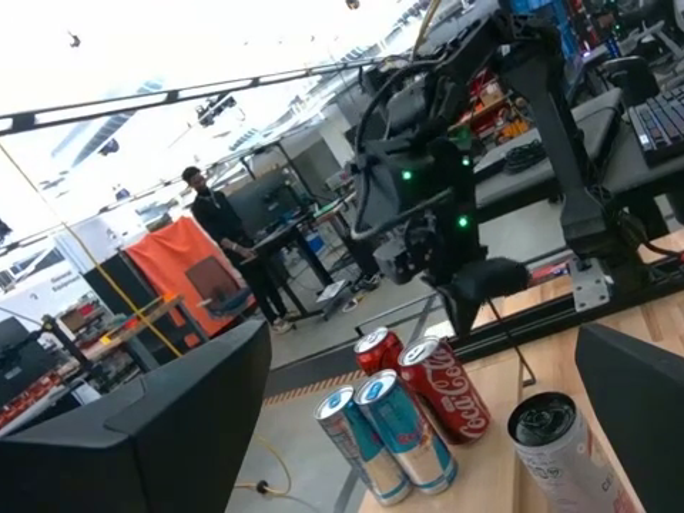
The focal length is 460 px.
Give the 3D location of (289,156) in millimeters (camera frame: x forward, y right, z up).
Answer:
(5490, -594, 1174)

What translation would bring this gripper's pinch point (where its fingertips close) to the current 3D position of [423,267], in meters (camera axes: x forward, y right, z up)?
(0.343, 0.062, 0.009)

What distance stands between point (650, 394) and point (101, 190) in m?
5.42

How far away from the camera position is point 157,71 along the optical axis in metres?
4.13

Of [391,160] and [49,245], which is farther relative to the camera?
[49,245]

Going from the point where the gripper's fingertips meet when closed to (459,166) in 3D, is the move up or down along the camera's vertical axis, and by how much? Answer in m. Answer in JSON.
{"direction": "up", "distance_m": 0.109}

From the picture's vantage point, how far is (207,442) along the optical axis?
3.08 inches

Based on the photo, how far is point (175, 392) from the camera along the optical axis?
0.235 feet

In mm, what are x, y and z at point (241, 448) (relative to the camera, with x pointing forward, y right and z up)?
(93, -20, -38)

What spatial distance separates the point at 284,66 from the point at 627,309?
16.324 ft

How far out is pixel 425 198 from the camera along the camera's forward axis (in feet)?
1.39

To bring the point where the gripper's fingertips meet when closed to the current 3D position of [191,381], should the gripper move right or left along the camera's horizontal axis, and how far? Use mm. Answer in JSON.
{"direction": "left", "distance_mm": 44}

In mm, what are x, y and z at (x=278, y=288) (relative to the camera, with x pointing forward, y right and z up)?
(4888, -646, -335)

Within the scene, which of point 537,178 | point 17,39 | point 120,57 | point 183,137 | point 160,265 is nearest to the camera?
point 537,178

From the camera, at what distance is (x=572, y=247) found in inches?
24.69

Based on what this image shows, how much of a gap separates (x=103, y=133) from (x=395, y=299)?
3393 mm

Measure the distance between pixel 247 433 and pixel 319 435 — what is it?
2758mm

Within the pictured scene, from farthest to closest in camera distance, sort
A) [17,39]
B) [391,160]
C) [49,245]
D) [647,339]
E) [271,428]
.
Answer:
[49,245] > [17,39] > [271,428] > [647,339] > [391,160]

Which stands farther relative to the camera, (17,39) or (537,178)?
(17,39)

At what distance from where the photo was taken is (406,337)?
3.12 meters

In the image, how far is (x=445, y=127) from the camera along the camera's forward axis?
0.43m

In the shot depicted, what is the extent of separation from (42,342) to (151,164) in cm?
250.8

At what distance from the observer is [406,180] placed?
406mm

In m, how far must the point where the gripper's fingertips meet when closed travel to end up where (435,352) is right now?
0.42

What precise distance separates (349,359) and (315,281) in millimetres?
1874

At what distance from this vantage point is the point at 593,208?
23.17 inches

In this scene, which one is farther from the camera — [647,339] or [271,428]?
[271,428]
